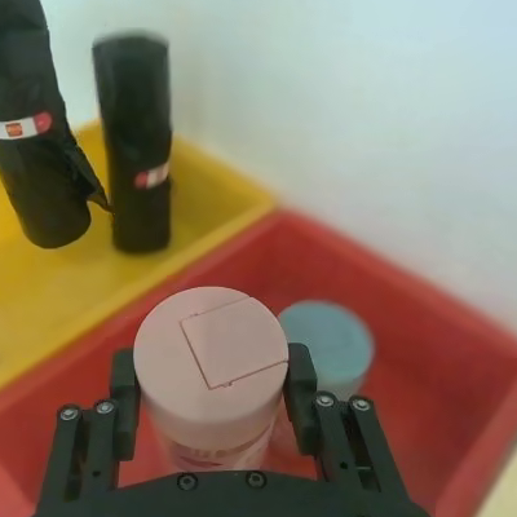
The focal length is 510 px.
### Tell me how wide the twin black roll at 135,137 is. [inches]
roughly 1.7 in

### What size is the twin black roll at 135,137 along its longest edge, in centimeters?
Looks like 15.5 cm.

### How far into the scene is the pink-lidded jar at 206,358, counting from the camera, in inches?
6.0 in.

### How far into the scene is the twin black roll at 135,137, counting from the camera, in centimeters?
Looks like 32.9 cm.

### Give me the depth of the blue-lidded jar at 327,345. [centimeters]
Around 24.2 cm.

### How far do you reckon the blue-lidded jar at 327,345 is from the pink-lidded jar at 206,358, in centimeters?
~10.9 cm

